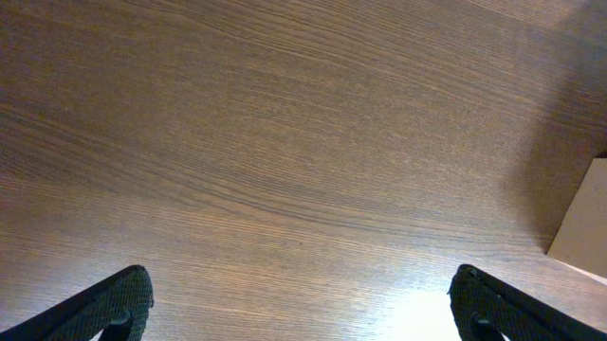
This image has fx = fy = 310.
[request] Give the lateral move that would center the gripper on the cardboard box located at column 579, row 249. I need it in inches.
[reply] Maybe 12.6 in right.
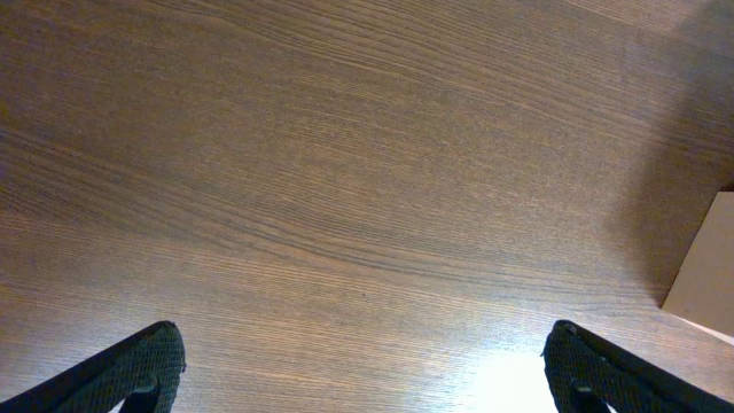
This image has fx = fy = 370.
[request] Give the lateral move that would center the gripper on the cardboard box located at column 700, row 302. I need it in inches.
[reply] Maybe 12.6 in right.
